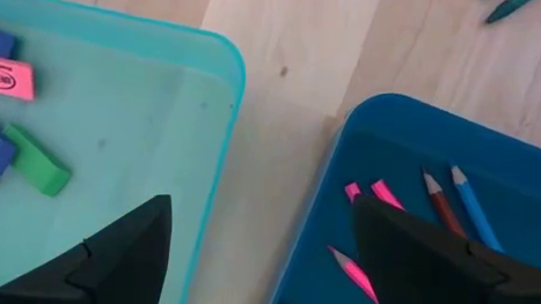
Query: To point the jaws dead-on at the teal bin at [203, 87], how much should they move horizontally and vertically in the gripper frame?
Result: Left 2.6 cm / up 1.3 cm
Query: How far forward, along the gripper's axis, is the teal bin at [203, 87] from the tips of the jaws?
Result: About 12.7 cm
